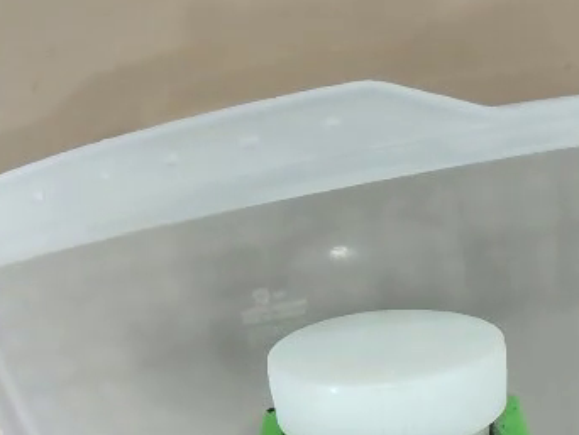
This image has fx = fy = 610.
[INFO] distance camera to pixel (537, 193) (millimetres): 146
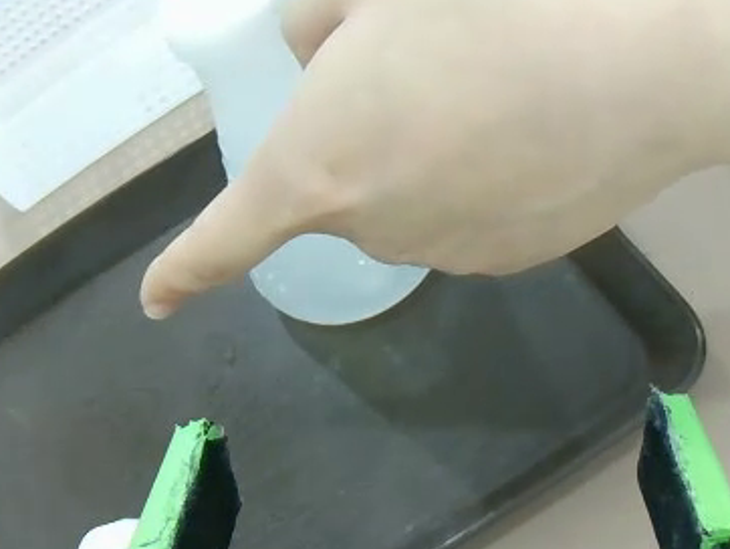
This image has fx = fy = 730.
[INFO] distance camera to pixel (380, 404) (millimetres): 342
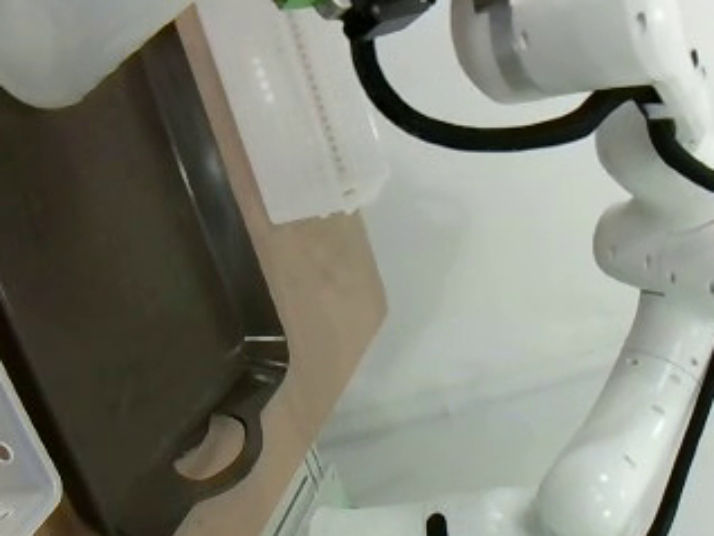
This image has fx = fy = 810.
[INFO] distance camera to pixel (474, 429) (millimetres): 1795
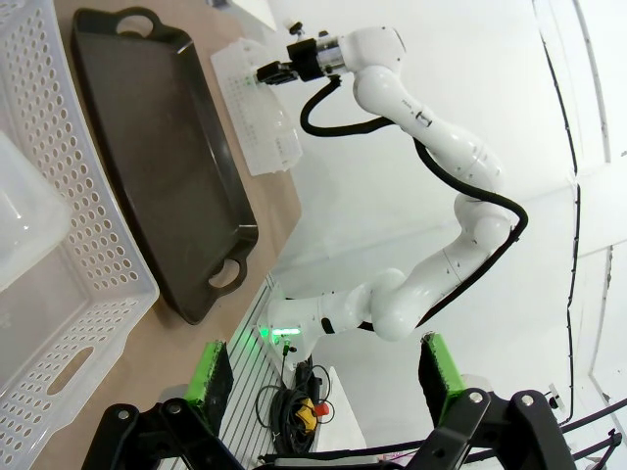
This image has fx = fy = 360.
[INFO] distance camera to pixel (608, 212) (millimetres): 1427
